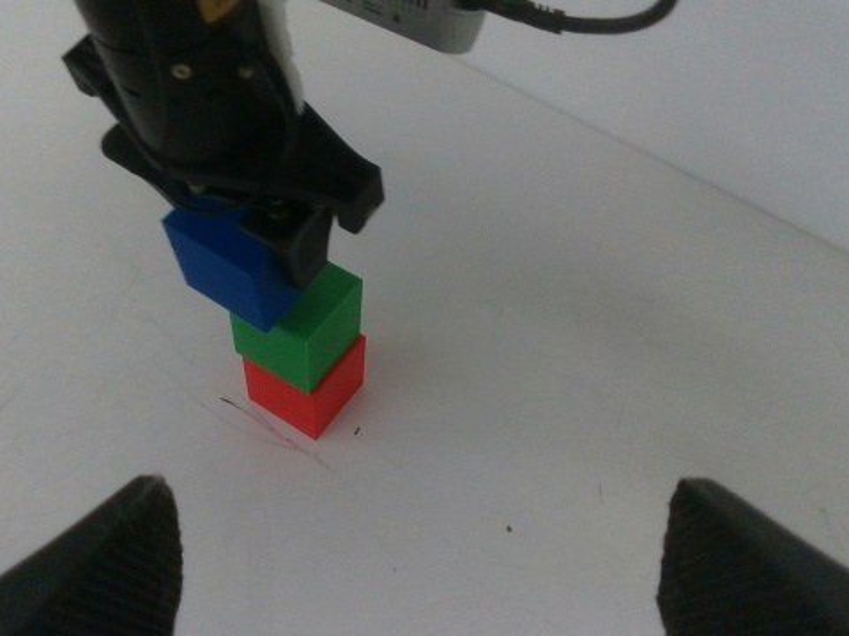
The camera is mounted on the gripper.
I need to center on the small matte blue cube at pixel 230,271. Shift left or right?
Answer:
Left for the small matte blue cube at pixel 230,271.
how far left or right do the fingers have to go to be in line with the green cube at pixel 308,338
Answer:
From here, 4.4 centimeters left.
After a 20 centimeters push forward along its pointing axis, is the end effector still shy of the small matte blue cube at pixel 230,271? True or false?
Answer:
True
